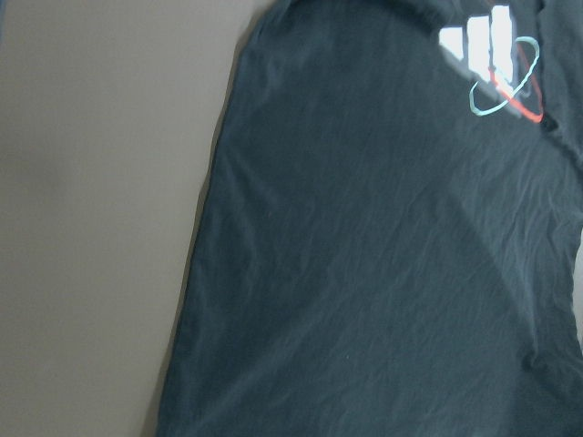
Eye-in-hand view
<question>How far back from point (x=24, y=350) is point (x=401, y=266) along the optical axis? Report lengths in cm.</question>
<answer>approx. 16.6 cm</answer>
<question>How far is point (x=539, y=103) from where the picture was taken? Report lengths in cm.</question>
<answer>approx. 53.0 cm</answer>
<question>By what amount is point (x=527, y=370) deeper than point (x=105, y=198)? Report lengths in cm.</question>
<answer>approx. 28.9 cm</answer>
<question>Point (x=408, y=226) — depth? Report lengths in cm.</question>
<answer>approx. 40.1 cm</answer>
